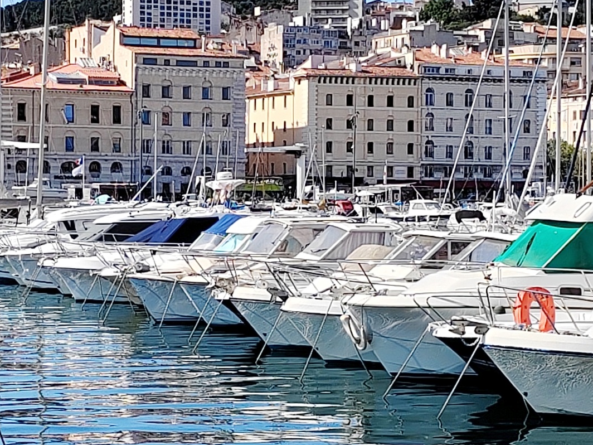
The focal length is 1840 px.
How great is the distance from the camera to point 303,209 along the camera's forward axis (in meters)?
53.4

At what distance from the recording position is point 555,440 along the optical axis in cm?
1890

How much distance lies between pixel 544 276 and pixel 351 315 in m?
2.79

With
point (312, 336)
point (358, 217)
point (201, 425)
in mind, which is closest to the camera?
point (201, 425)

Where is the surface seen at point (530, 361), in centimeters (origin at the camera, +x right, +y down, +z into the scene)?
(246, 147, 1953)

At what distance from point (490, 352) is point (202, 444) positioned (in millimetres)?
3460

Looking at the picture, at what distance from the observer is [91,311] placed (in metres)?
36.8

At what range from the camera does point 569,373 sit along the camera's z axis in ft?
63.6

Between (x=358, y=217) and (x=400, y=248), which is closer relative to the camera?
(x=400, y=248)

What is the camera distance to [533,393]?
19.7 meters

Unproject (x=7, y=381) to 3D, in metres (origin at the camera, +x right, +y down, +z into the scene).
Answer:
(-3.84, 2.11, 24.23)

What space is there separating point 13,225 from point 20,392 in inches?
1154

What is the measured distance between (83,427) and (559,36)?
45350 mm

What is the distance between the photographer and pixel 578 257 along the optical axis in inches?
997

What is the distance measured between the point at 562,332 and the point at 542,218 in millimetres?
5503

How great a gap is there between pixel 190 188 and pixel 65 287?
3830cm

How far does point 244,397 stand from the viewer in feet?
74.6

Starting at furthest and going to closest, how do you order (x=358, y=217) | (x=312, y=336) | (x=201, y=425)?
(x=358, y=217) > (x=312, y=336) > (x=201, y=425)

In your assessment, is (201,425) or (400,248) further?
(400,248)

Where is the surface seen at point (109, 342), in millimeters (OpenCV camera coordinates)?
(-3096, 1978, 30261)

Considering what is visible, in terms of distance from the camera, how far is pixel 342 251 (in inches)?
1242

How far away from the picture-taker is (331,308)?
1009 inches

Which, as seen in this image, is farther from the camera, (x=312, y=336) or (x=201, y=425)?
(x=312, y=336)
